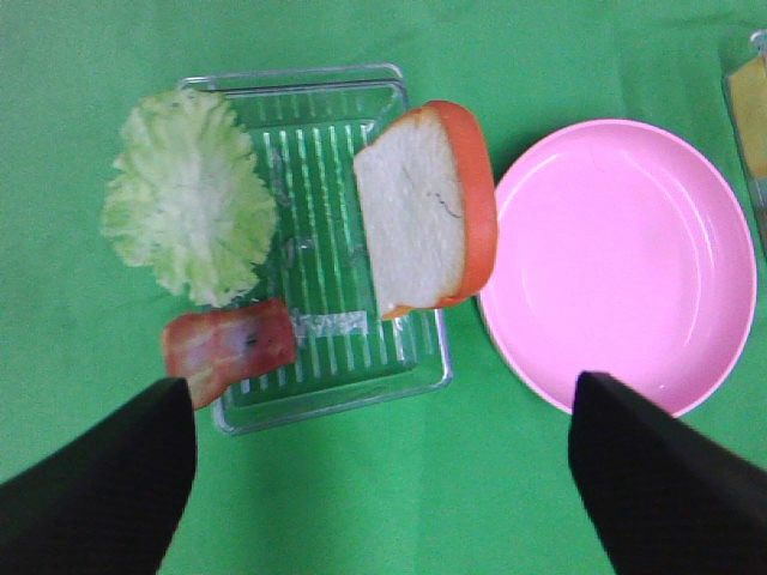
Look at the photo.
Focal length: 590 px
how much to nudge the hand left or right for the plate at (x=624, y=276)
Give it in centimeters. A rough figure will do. Right by 18 centimetres
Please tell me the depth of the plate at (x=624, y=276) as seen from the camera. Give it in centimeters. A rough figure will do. 43 centimetres
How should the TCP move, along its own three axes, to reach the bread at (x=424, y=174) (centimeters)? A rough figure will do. Right by 2 centimetres / up by 1 centimetre / forward by 19 centimetres
